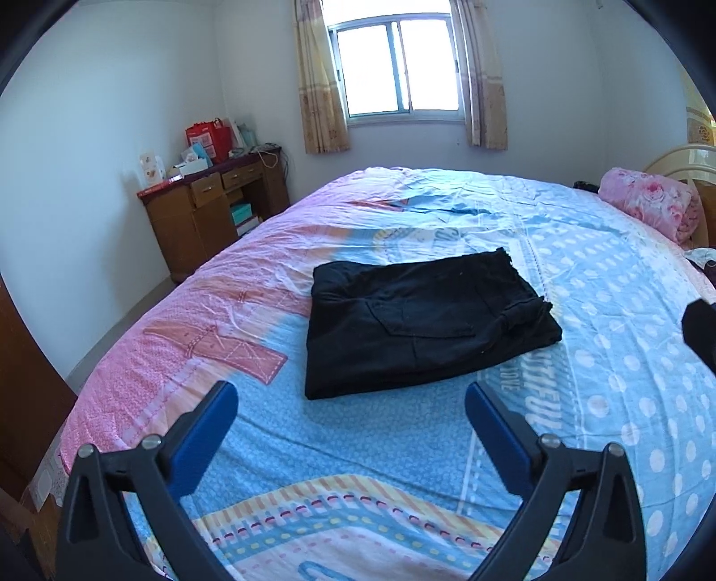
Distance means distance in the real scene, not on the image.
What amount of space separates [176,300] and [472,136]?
6.735 feet

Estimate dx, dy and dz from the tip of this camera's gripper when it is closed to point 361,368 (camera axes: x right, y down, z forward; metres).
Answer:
(0.011, 0.025, 0.124)

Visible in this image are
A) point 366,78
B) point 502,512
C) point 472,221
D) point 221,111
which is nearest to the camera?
point 502,512

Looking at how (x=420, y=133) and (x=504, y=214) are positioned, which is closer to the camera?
(x=504, y=214)

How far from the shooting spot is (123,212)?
1.365 meters

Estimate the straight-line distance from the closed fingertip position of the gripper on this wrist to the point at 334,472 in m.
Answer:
0.121

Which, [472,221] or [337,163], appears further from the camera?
[337,163]

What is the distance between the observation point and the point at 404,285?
0.363 m

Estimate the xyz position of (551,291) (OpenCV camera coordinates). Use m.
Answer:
(0.329, -0.024, 0.359)

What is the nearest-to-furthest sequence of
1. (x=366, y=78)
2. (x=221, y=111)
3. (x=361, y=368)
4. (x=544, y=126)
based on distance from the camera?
(x=361, y=368)
(x=544, y=126)
(x=366, y=78)
(x=221, y=111)

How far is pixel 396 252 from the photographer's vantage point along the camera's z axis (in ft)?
1.658

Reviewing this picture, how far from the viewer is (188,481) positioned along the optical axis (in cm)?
6.4

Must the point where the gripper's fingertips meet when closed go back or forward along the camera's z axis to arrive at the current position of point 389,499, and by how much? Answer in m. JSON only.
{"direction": "forward", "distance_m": 0.042}

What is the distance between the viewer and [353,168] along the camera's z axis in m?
2.137

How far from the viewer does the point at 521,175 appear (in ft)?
5.544

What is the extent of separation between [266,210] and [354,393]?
7.477 ft

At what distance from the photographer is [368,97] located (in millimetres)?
1810

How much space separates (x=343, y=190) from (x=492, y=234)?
61.4 centimetres

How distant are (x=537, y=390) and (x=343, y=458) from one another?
8.26 inches

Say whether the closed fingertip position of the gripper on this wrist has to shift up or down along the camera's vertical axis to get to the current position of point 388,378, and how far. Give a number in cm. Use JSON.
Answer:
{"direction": "down", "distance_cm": 3.5}

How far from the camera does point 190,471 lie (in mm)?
66

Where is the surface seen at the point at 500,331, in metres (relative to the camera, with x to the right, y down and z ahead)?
(0.159, 0.027, 0.260)

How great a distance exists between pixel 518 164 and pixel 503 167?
143mm

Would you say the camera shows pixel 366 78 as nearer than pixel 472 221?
No

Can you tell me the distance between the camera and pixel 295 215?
0.694m

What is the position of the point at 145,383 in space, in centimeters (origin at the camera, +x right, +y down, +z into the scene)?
(-26.5, 10.1, 27.1)

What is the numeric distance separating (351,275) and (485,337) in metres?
0.190
